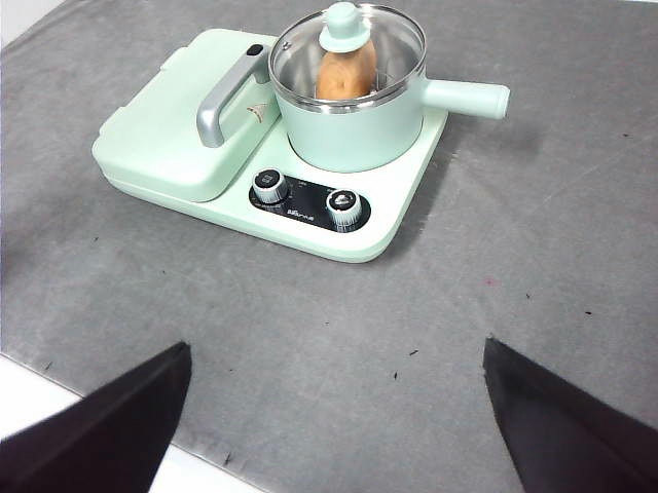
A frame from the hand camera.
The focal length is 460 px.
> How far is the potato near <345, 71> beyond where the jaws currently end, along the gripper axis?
38.1 centimeters along the approach axis.
